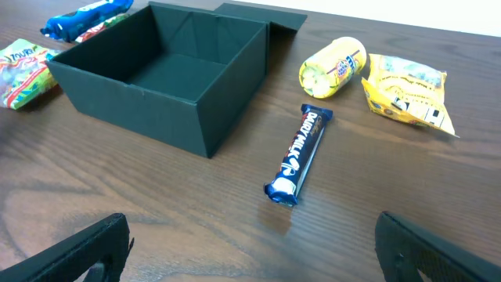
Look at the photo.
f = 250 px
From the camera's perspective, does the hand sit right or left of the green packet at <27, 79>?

Right

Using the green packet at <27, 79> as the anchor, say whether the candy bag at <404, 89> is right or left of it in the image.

Right

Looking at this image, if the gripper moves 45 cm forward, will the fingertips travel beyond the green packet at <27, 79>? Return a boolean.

True

